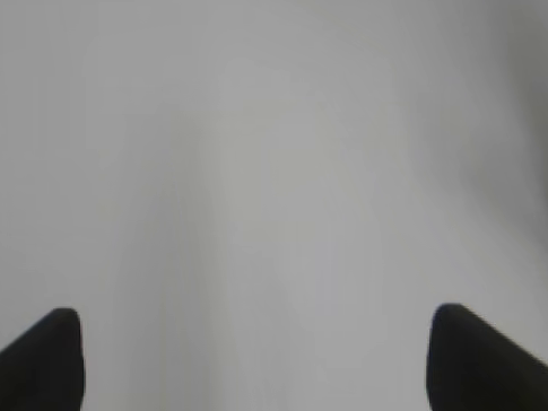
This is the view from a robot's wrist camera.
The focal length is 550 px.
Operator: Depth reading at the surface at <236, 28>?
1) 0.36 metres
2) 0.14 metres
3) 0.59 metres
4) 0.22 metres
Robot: 3
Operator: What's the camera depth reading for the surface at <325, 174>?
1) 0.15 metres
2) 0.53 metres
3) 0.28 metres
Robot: 2
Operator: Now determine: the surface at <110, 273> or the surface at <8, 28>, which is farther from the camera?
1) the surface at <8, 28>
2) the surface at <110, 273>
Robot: 1
